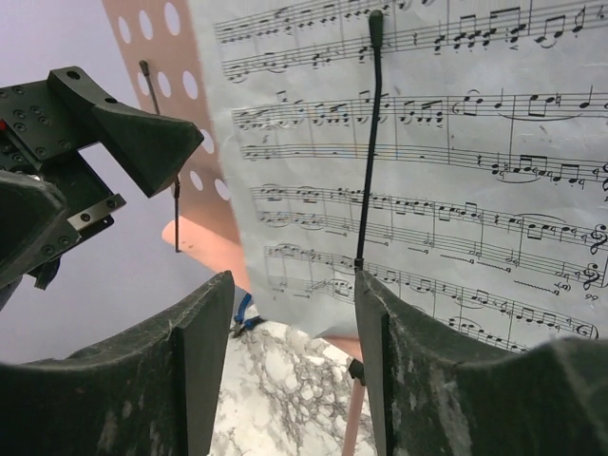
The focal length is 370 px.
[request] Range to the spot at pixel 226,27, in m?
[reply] 0.207 meters
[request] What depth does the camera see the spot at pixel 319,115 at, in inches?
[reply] 7.3 inches
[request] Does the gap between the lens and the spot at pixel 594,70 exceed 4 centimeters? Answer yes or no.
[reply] yes
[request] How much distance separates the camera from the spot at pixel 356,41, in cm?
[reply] 15.8 centimeters
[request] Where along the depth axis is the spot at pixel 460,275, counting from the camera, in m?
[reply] 0.173 meters
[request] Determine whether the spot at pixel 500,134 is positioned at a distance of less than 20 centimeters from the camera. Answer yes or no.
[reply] yes
